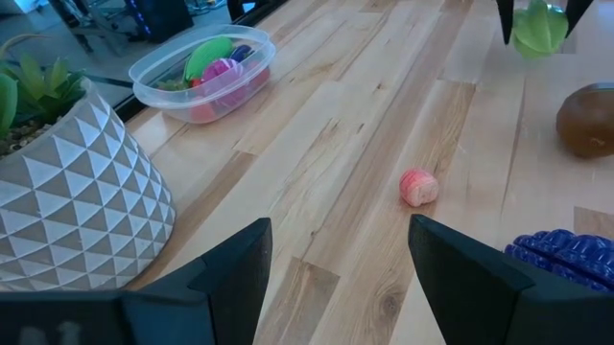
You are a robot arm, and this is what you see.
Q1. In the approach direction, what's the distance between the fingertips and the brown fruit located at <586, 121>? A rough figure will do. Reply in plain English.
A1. In the pointing direction, the distance still to close between the jaws and the brown fruit located at <586, 121> is 130 mm.

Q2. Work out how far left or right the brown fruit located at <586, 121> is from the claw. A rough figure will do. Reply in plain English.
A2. The side-to-side move that centers the gripper on the brown fruit located at <586, 121> is 192 mm right.

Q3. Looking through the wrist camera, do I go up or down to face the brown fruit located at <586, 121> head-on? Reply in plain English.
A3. In the wrist camera frame, the gripper points at the brown fruit located at <586, 121> by going up.

